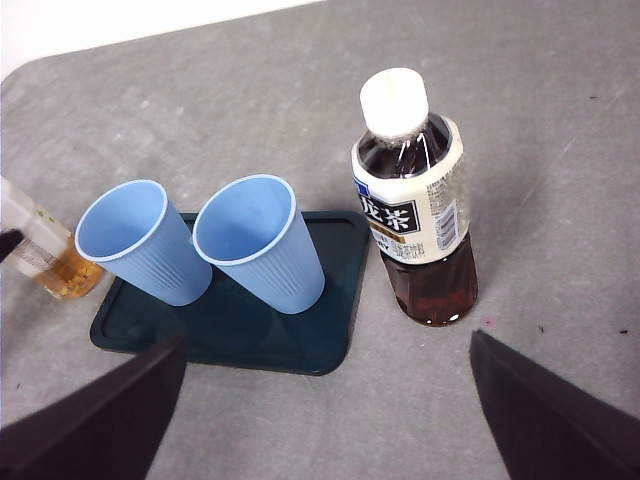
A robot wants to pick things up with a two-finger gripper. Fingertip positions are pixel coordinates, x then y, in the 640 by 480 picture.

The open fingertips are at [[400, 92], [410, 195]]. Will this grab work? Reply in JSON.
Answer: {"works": true}

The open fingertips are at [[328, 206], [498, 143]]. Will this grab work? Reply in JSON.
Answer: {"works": false, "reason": "slips"}

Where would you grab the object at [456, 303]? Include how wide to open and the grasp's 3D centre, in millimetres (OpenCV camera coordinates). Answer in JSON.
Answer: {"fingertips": [[322, 172], [492, 124]], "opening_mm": 87, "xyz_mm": [39, -45, 229]}

